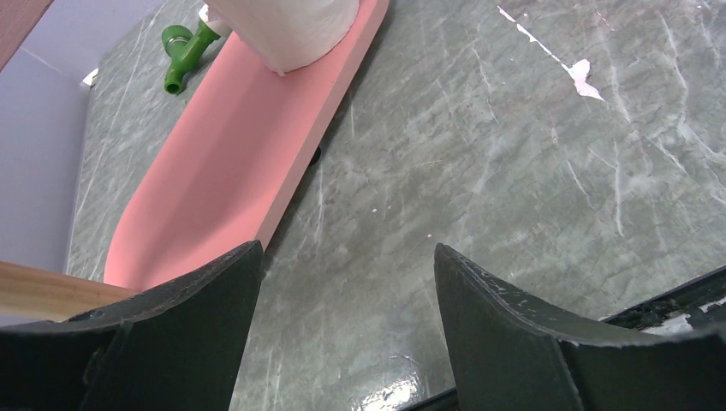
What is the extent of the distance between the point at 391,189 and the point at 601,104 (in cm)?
13.4

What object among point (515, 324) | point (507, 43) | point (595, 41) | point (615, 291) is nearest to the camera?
point (515, 324)

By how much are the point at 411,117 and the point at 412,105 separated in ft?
0.04

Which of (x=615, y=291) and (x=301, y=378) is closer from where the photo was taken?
(x=615, y=291)

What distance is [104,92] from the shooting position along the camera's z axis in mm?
585

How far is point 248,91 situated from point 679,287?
1.080ft

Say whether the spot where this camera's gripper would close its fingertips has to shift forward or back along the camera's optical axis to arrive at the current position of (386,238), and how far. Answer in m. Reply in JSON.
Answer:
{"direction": "forward", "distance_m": 0.092}

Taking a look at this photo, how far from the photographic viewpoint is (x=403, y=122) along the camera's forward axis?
0.27 meters

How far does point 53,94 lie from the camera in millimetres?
613

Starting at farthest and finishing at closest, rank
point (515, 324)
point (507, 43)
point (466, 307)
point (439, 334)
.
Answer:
point (507, 43) → point (439, 334) → point (466, 307) → point (515, 324)

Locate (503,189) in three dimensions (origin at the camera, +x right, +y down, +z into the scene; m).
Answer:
(0.084, -0.011, 0.217)

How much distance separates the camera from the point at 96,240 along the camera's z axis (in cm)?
41.3

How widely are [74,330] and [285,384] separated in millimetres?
196

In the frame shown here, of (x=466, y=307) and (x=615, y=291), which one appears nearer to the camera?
(x=466, y=307)

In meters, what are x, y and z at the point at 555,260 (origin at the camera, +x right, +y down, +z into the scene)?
(0.100, 0.027, 0.189)

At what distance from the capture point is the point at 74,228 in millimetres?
450

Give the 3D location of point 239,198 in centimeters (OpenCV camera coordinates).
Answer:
(-9.3, -0.7, 28.0)

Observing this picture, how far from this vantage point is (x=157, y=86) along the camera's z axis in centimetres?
49.7

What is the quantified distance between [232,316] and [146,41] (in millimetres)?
631

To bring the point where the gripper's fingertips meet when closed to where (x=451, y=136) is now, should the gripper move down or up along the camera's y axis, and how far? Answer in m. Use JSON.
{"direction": "up", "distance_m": 0.065}

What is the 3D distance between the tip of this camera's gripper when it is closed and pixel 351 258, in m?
0.10

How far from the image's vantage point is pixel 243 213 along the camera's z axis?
271 mm

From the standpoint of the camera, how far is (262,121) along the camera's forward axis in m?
0.31

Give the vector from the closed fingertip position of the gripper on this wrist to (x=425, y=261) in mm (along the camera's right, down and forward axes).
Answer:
(45, 15, 73)

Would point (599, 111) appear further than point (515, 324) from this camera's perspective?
Yes

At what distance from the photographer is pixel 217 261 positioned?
0.383ft
